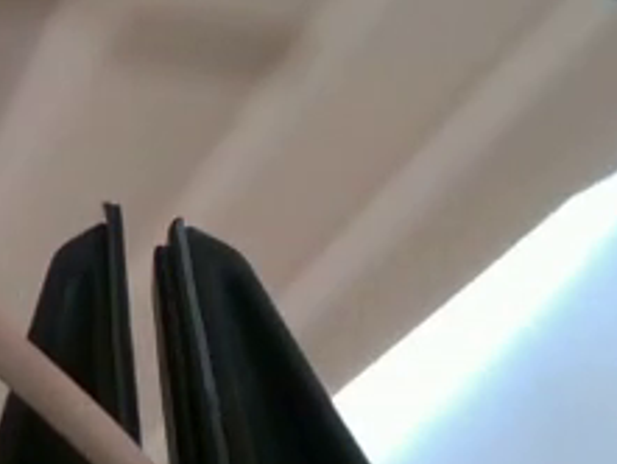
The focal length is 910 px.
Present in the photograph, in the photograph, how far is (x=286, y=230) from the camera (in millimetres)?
849

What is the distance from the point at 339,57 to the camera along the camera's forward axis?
697 millimetres

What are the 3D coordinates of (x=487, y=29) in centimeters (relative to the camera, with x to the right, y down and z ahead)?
(12.4, -14.8, 73.0)

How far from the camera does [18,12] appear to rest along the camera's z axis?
54.8 centimetres

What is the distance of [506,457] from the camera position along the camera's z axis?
3.338ft

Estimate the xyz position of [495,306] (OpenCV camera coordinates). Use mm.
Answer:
(188, 80, 1032)

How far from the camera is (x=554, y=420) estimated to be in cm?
98.8

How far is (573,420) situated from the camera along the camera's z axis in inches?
38.43

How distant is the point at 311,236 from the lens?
87.7 centimetres

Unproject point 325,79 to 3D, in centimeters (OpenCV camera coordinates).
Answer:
(0.8, -11.3, 71.0)

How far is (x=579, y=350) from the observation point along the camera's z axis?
3.198ft

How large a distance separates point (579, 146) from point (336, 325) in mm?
300

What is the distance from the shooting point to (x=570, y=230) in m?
0.98
